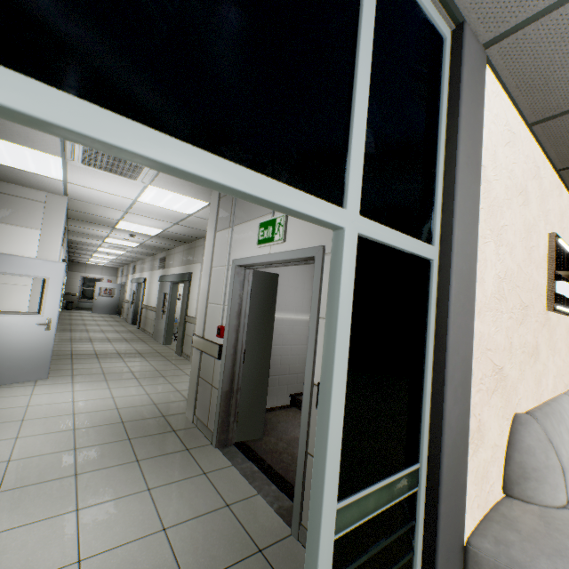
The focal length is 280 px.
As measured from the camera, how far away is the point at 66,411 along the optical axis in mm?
3805

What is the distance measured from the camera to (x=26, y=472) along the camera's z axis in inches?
98.8

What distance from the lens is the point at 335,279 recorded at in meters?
1.07

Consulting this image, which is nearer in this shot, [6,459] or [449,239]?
[449,239]

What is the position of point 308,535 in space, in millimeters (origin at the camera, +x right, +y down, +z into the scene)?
(85, 904, 1024)

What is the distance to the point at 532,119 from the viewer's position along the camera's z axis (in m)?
2.20

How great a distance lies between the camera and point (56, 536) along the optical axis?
74.9 inches

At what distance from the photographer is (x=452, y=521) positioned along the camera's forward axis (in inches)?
55.9

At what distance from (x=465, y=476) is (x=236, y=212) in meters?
3.24

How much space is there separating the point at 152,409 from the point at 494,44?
16.8 ft

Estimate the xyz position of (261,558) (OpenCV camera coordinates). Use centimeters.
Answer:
(-15, 182, 188)

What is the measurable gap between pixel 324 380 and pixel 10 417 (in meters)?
4.46

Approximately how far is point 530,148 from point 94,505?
14.9 feet

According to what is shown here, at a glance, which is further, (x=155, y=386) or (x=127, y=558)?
(x=155, y=386)

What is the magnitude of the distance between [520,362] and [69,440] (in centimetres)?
440

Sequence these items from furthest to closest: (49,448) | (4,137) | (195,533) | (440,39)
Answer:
(4,137)
(49,448)
(195,533)
(440,39)

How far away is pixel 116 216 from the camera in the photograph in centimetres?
633

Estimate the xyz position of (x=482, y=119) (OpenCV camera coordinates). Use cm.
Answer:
(116, -97, 167)

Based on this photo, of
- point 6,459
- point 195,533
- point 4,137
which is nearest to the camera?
point 195,533

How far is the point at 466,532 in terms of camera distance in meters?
1.59

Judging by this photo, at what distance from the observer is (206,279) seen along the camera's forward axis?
4.02m

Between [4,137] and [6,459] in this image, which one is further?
[4,137]

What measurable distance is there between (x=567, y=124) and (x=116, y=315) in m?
21.5
